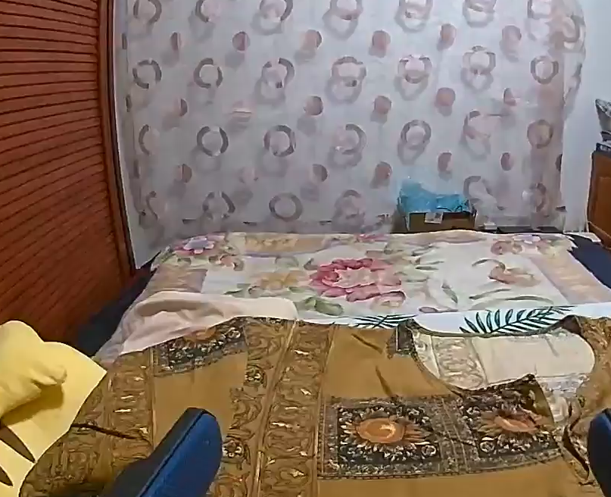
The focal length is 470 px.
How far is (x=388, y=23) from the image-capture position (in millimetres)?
1933

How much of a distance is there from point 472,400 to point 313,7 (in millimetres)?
1995

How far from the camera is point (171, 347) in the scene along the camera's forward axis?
39.9 centimetres

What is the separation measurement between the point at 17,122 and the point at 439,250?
1.207 m

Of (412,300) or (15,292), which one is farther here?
(412,300)

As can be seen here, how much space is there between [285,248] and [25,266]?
2.757ft

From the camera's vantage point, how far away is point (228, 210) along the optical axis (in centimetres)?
221.8

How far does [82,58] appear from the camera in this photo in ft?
3.406

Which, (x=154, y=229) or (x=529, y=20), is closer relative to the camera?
(x=529, y=20)

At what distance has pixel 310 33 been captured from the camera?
1.964 metres

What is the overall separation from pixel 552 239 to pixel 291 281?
0.919 meters

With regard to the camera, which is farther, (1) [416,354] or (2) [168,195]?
(2) [168,195]

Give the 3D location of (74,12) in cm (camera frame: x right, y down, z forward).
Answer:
(-60.4, -58.6, 96.3)

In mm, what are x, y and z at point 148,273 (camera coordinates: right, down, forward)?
(-475, 65, 1350)

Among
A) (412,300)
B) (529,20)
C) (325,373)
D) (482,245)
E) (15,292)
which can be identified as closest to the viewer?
(325,373)

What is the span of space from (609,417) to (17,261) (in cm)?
97.7

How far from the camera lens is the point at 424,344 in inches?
17.00

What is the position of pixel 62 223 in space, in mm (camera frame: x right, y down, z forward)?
(-576, -69, 996)

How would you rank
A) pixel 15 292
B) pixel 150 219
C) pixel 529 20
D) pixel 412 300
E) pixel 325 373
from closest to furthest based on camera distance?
pixel 325 373, pixel 15 292, pixel 412 300, pixel 529 20, pixel 150 219

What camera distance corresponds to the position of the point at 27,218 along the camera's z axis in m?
0.856

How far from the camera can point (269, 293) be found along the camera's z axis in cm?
120.9

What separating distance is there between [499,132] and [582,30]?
2.352 ft

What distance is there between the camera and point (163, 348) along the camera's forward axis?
399mm
